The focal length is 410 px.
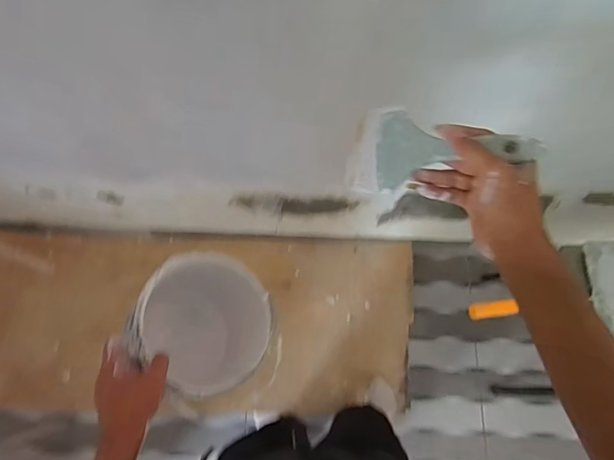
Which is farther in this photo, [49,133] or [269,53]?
[49,133]

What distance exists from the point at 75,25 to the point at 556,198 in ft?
4.583

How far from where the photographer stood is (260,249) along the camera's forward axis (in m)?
1.619

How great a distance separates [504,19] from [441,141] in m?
0.371

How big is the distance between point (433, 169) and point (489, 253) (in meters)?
0.104

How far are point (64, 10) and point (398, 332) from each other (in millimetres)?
1467

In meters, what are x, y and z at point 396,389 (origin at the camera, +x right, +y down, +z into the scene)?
(0.326, 0.584, 1.516)

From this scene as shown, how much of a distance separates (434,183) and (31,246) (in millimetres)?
1585

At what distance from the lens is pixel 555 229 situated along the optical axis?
4.301 feet

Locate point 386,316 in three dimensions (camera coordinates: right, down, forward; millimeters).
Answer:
(302, 331, 1580)

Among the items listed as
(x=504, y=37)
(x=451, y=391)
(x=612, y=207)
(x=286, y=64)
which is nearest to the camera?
(x=504, y=37)

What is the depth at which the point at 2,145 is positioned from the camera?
110.5cm

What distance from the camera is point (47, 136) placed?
113.7 cm

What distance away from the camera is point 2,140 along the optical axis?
109.9 centimetres

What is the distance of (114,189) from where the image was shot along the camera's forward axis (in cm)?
124.5

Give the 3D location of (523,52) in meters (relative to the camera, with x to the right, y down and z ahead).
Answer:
(0.341, -0.281, 0.671)

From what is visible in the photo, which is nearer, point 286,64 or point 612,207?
point 286,64

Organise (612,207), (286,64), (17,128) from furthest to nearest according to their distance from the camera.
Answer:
(612,207) > (17,128) > (286,64)

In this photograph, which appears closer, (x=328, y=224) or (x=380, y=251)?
(x=328, y=224)

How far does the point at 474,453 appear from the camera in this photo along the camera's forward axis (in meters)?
1.505

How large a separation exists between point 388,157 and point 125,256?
1.431 m

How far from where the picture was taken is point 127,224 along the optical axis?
140.2cm

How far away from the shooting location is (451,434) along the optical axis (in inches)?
60.85
